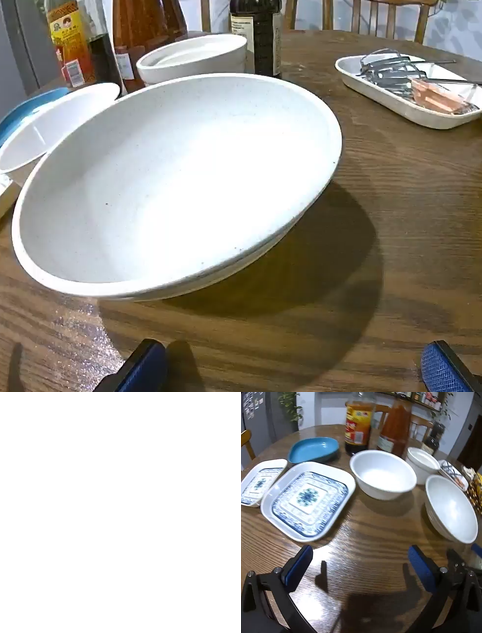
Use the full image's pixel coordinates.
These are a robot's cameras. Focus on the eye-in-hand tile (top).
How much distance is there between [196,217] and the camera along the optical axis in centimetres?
16.0

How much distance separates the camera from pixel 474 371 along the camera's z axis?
0.082m

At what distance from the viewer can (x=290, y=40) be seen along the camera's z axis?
0.456 metres

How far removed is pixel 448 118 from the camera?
0.199m

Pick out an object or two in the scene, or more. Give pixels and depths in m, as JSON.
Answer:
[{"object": "wide white bowl", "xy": [175, 185], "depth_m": 0.176}]

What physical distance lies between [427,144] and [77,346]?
26.6cm

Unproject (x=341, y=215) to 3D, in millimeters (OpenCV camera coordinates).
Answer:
(54, 10, 156)

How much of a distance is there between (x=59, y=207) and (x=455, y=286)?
19.8 centimetres

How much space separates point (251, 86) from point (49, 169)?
4.54 inches

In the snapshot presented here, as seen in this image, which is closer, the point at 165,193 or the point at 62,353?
the point at 62,353

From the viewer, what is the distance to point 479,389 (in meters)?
0.052

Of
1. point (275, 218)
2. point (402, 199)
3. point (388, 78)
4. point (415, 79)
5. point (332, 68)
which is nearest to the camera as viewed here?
point (275, 218)

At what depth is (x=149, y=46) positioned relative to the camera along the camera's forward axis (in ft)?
0.831

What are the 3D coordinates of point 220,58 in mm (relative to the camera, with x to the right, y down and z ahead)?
(-17, -94, 191)

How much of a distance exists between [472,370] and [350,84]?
264 mm

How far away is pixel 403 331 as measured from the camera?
10.3 centimetres

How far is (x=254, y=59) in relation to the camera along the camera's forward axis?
0.840 feet
